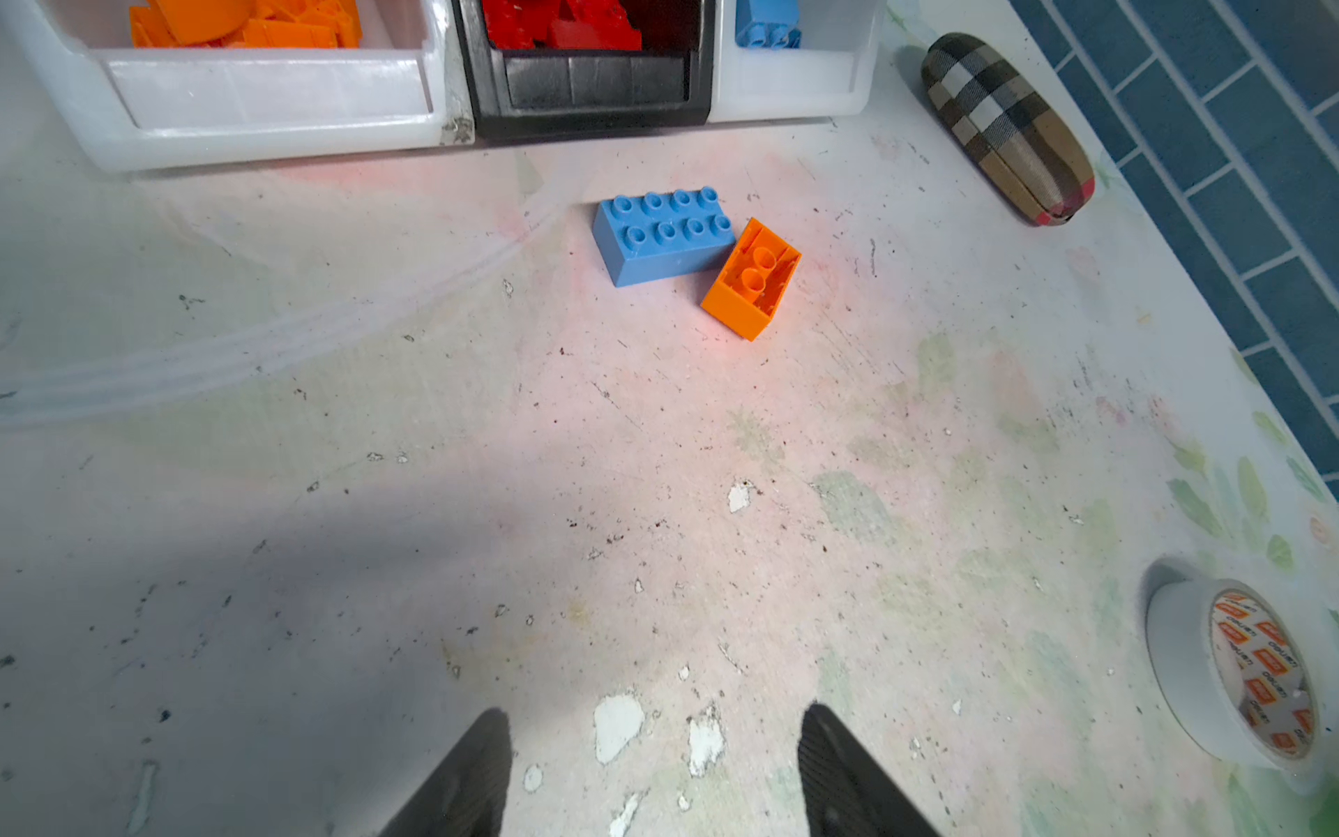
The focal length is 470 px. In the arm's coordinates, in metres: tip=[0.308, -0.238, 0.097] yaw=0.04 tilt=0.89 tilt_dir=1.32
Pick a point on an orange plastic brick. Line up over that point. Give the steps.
Orange plastic brick: at (746, 294)
Where the gripper would land: (578, 684)
Gap right in the picture ≈ 0.069 m
Gap up in the picture ≈ 0.159 m
Picture right, in the arm's axes = (cos(yaw), sin(yaw)) = (cos(0.04), sin(0.04)) = (0.999, 0.040)
Picture up, in the arm's axes = (-sin(yaw), cos(yaw)) = (-0.040, 0.999)
Move = gap right × picture right + gap up × picture up = 0.069 × (0.999, 0.040) + 0.159 × (-0.040, 0.999) = (0.063, 0.162) m
New position = tip + move = (0.308, -0.238) + (0.063, 0.162) = (0.371, -0.076) m
Length of the move = √(0.063² + 0.162²) = 0.174 m
Lined up before the move (within 0.02 m)? 0.174 ≥ 0.02, so no
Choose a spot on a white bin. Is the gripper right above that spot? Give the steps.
White bin: at (155, 109)
Where the gripper would land: (578, 684)
Gap right in the picture ≈ -0.149 m
Gap up in the picture ≈ 0.161 m
Picture right, in the arm's axes = (cos(yaw), sin(yaw)) = (cos(0.04), sin(0.04)) = (0.999, 0.040)
Picture up, in the arm's axes = (-sin(yaw), cos(yaw)) = (-0.040, 0.999)
Move = gap right × picture right + gap up × picture up = -0.149 × (0.999, 0.040) + 0.161 × (-0.040, 0.999) = (-0.155, 0.155) m
New position = tip + move = (0.308, -0.238) + (-0.155, 0.155) = (0.153, -0.083) m
Length of the move = √((-0.155)² + 0.155²) = 0.219 m
Lined up (within 0.02 m)? 0.219 ≥ 0.02, so no
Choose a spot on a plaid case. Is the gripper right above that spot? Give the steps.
Plaid case: at (1001, 120)
Where the gripper would land: (578, 684)
Gap right in the picture ≈ 0.286 m
Gap up in the picture ≈ 0.346 m
Picture right, in the arm's axes = (cos(yaw), sin(yaw)) = (cos(0.04), sin(0.04)) = (0.999, 0.040)
Picture up, in the arm's axes = (-sin(yaw), cos(yaw)) = (-0.040, 0.999)
Move = gap right × picture right + gap up × picture up = 0.286 × (0.999, 0.040) + 0.346 × (-0.040, 0.999) = (0.272, 0.357) m
New position = tip + move = (0.308, -0.238) + (0.272, 0.357) = (0.580, 0.119) m
Length of the move = √(0.272² + 0.357²) = 0.449 m
Lined up (within 0.02 m)? 0.449 ≥ 0.02, so no
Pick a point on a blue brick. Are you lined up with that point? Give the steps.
Blue brick: at (662, 236)
Where the gripper would land: (578, 684)
Gap right in the picture ≈ 0.025 m
Gap up in the picture ≈ 0.175 m
Picture right, in the arm's axes = (cos(yaw), sin(yaw)) = (cos(0.04), sin(0.04)) = (0.999, 0.040)
Picture up, in the arm's axes = (-sin(yaw), cos(yaw)) = (-0.040, 0.999)
Move = gap right × picture right + gap up × picture up = 0.025 × (0.999, 0.040) + 0.175 × (-0.040, 0.999) = (0.018, 0.176) m
New position = tip + move = (0.308, -0.238) + (0.018, 0.176) = (0.326, -0.062) m
Length of the move = √(0.018² + 0.176²) = 0.177 m
Lined up (within 0.02 m)? 0.177 ≥ 0.02, so no
